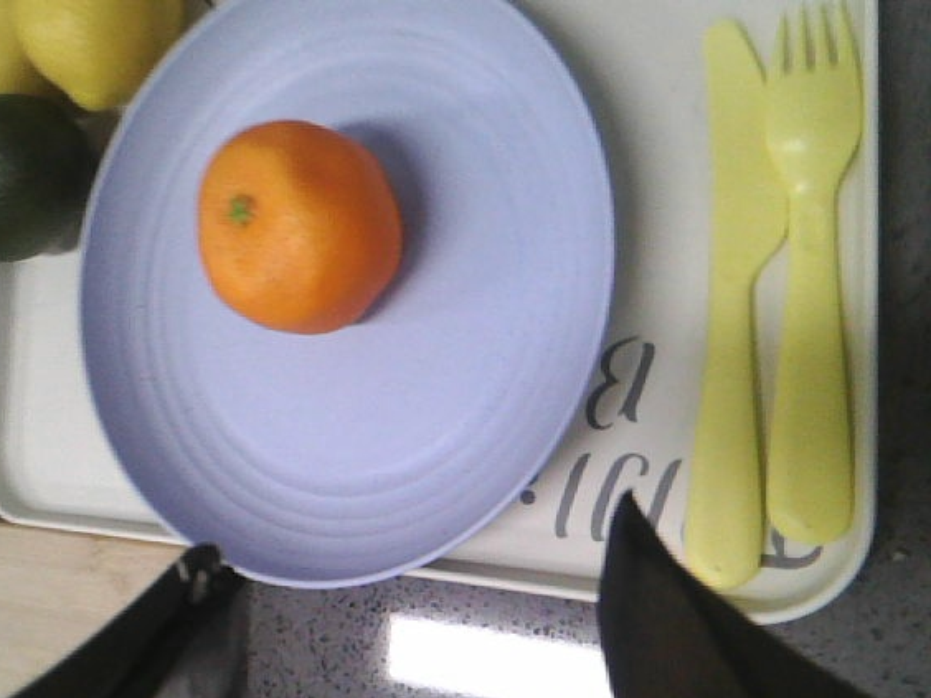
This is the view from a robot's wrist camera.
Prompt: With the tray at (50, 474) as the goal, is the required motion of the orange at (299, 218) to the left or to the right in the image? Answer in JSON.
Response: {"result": "left"}

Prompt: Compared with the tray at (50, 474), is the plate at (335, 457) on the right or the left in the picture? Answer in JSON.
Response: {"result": "right"}

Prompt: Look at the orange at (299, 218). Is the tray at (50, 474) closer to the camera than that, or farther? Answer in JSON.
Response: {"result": "farther"}

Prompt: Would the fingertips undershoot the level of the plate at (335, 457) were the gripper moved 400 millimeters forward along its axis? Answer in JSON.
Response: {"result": false}

